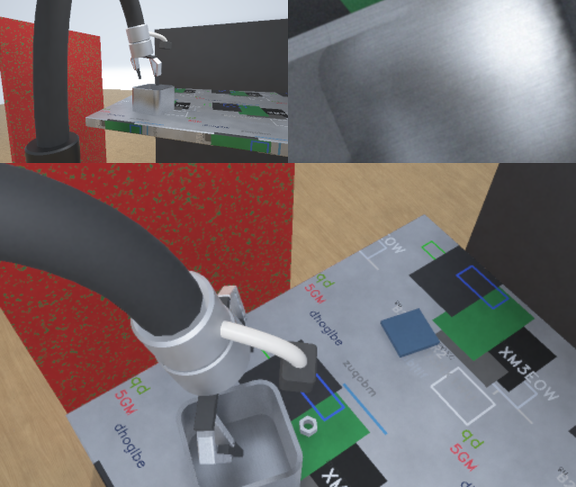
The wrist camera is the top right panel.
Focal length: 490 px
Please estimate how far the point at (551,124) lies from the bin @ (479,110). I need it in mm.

The bin @ (479,110) lies at a distance from the point at (551,124) of about 30 mm.

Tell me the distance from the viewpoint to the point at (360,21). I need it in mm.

Seen from the camera, the point at (360,21) lies at a depth of 120 mm.

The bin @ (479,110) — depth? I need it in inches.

The distance between the lens and the bin @ (479,110) is 7.9 in.

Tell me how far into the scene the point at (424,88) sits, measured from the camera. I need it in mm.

In camera coordinates, the point at (424,88) has a depth of 199 mm.

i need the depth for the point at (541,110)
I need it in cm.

From the lens, the point at (541,110) is about 19.9 cm away.

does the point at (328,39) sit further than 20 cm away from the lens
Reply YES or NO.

NO

